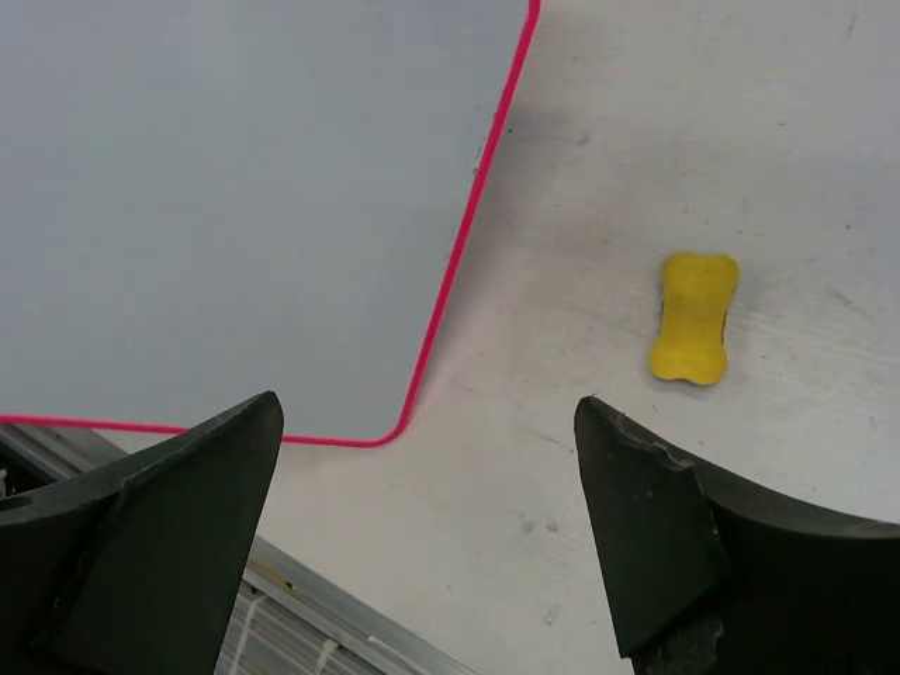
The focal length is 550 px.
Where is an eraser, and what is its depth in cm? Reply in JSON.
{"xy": [695, 317], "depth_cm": 30.1}
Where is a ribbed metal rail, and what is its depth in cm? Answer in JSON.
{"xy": [324, 619], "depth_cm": 39.7}
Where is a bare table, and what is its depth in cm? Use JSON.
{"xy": [591, 141], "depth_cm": 35.2}
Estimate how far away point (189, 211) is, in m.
0.28
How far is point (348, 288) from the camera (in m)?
0.32
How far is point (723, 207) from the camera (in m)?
0.32
